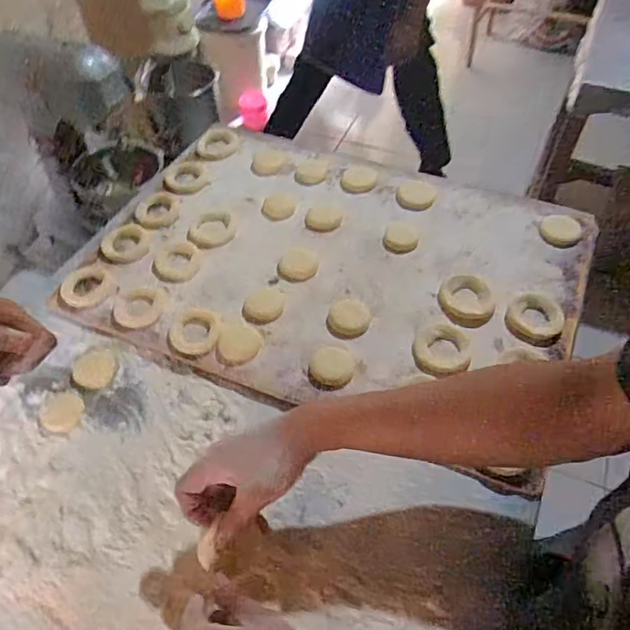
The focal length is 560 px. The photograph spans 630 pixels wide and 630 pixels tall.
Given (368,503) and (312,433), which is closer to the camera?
(312,433)

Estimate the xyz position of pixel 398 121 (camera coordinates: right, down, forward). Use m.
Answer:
(0.341, -0.793, 2.290)

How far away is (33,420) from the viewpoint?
0.603 m

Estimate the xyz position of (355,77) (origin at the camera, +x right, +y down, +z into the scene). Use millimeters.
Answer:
(155, -896, 2110)

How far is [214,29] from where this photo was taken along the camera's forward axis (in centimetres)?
249.6

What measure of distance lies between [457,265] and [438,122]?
1751 mm

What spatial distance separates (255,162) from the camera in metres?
0.862

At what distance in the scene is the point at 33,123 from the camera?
5.573 ft

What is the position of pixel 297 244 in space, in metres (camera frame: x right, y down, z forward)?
(-0.024, -0.095, 0.753)

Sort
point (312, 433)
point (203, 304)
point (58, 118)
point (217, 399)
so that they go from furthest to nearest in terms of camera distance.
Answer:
point (58, 118) > point (203, 304) > point (217, 399) > point (312, 433)

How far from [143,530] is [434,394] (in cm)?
30.0

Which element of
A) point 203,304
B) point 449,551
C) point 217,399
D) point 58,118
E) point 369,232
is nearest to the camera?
point 449,551

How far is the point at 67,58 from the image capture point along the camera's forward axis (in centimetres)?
157.4

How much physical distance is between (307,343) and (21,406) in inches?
12.62

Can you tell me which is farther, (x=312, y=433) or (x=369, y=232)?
(x=369, y=232)

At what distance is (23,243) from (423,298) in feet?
5.680

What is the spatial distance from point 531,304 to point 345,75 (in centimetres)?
166.7

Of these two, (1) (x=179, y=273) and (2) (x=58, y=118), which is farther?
(2) (x=58, y=118)

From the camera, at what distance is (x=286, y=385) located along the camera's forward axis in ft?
2.027

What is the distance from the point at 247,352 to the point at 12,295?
172.7cm

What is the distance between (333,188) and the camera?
829 mm

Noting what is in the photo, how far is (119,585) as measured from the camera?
0.491 m

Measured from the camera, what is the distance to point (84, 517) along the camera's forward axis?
53.2 cm
